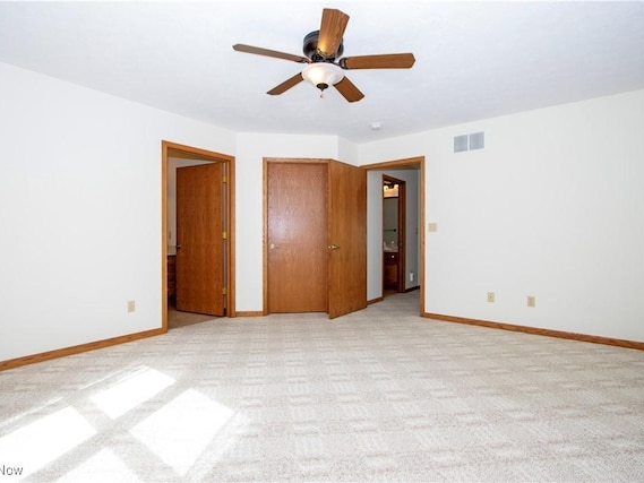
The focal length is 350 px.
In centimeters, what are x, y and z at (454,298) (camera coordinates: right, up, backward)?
(170, -73, -450)

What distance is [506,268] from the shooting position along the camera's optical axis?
4.10m

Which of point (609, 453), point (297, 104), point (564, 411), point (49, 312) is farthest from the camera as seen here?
point (297, 104)

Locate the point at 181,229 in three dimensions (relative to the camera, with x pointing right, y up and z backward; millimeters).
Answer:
(-2038, 180, -5063)

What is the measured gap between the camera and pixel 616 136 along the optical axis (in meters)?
3.43

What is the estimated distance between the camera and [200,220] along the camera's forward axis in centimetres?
484

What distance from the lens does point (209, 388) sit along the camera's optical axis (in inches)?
96.7

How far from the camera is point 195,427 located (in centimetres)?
195

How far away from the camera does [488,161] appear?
4.21 meters

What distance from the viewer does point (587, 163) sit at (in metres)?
3.57

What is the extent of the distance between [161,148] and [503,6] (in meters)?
3.42

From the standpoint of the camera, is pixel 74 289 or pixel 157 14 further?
pixel 74 289

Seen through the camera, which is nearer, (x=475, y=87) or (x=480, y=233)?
(x=475, y=87)

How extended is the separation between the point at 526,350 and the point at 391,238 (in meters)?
5.03

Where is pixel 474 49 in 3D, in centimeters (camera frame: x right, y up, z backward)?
(112, 141, -257)

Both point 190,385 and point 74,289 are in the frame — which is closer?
point 190,385

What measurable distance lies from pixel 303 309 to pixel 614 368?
11.0 ft

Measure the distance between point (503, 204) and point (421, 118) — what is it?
1.40 meters

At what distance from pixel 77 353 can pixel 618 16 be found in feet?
15.9

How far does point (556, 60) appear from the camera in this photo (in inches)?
108

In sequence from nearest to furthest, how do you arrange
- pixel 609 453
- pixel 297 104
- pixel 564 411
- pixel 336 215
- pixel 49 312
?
pixel 609 453 → pixel 564 411 → pixel 49 312 → pixel 297 104 → pixel 336 215

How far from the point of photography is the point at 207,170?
480 centimetres

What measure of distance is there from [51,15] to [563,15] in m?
3.19
